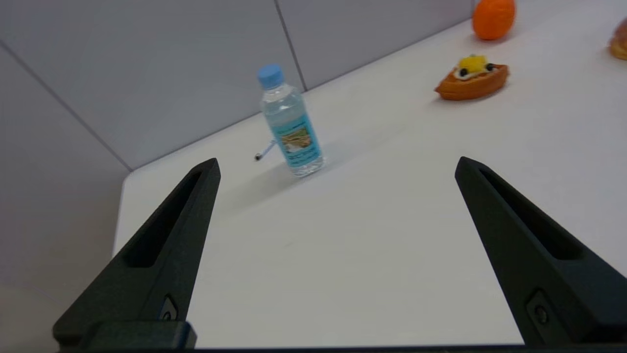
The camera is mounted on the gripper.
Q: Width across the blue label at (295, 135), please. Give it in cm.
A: 5.3
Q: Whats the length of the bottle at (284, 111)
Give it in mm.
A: 174
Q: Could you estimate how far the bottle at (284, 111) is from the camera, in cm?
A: 41.4
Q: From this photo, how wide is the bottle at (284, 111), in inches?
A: 2.1
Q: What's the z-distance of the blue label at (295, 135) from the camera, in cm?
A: 44.5
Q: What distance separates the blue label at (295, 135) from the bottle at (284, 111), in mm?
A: 43
